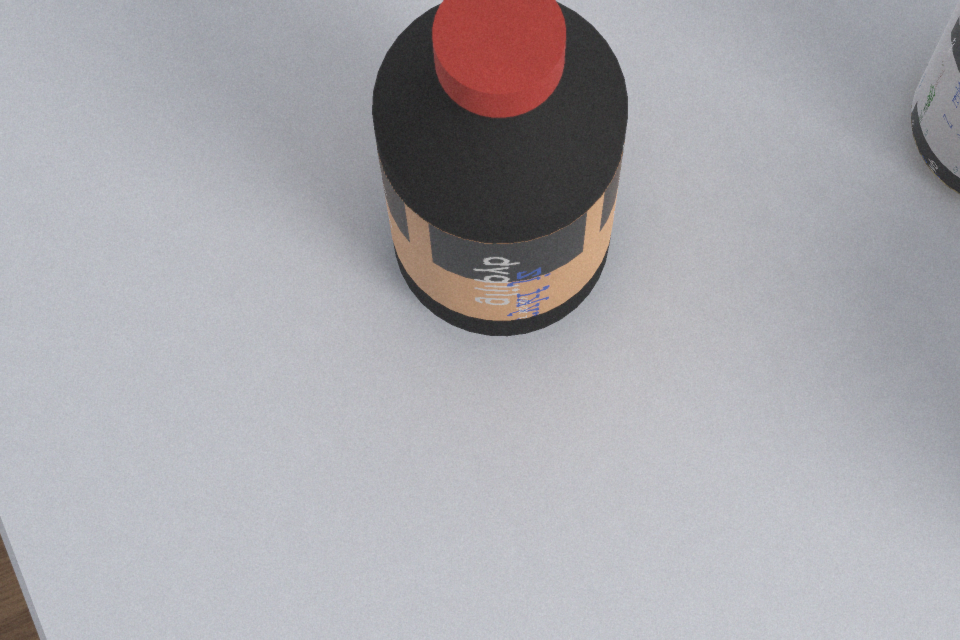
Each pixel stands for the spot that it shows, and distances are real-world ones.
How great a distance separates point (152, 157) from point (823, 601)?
0.23 m

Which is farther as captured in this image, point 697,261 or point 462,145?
point 697,261

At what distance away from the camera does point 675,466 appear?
53.3cm

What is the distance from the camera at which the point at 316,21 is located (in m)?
0.58

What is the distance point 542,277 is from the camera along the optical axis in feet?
1.65

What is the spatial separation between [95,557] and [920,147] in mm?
260

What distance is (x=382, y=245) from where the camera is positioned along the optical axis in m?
0.55

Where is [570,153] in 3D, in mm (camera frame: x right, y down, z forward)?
(21, -39, 453)

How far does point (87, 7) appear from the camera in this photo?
57.8cm

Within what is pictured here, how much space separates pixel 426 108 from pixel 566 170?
3.6 cm

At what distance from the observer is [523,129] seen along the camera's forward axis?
0.44 m

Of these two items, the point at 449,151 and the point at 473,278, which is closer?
the point at 449,151

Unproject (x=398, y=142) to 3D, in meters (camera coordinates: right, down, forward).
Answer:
(-0.019, -0.042, 0.460)

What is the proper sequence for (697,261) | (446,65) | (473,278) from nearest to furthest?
(446,65)
(473,278)
(697,261)

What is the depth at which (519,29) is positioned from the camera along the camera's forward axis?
43.1cm

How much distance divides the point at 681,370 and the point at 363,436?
9.1 cm

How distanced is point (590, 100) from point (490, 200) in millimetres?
33

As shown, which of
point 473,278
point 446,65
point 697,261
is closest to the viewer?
point 446,65

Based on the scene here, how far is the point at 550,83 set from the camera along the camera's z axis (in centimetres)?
43.4

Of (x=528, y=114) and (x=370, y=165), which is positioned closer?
(x=528, y=114)

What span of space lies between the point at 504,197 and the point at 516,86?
36 millimetres

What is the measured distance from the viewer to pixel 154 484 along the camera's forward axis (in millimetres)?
534

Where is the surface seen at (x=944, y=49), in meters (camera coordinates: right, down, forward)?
(0.125, -0.073, 0.515)
